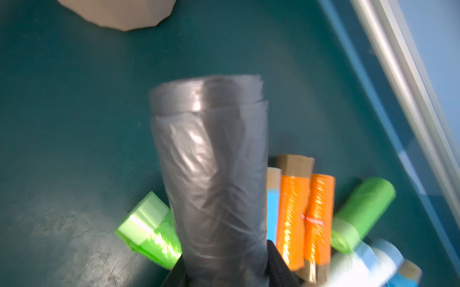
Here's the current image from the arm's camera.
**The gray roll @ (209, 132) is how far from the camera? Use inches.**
The gray roll @ (209, 132) lies at roughly 2.1in from the camera.

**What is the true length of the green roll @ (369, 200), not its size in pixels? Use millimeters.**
The longest measurement of the green roll @ (369, 200) is around 149mm.

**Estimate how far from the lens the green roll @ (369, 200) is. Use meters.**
The depth of the green roll @ (369, 200) is 0.266m.

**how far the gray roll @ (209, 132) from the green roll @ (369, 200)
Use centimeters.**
Between the gray roll @ (209, 132) and the green roll @ (369, 200), the distance is 33.3cm.

